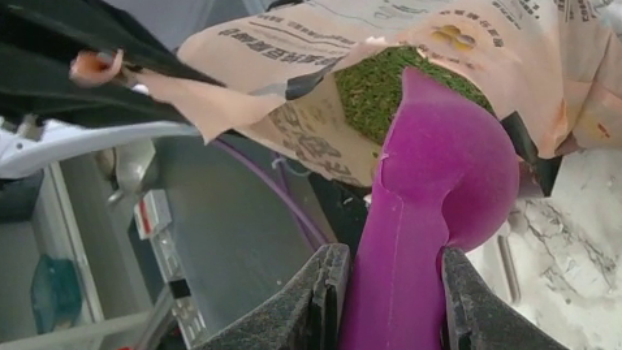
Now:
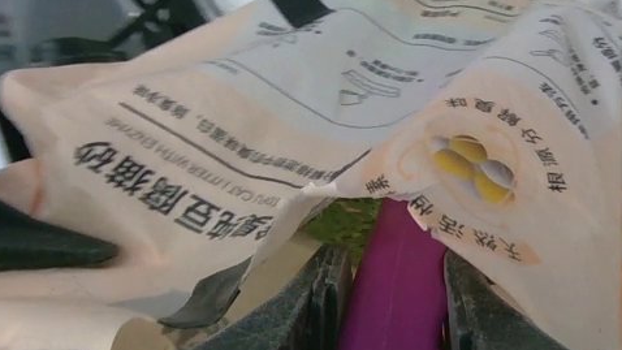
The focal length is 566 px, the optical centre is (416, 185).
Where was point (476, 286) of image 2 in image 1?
on the gripper
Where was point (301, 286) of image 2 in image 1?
on the gripper
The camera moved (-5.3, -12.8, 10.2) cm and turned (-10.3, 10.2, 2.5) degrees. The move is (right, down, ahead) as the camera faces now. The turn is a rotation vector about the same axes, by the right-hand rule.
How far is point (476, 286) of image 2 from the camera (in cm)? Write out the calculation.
Match in image 1: it moves with the camera, so can't triangulate
Depth by eye ≈ 10.9 cm
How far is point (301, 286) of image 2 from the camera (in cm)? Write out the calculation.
Match in image 1: it moves with the camera, so can't triangulate
Depth by eye ≈ 11.0 cm
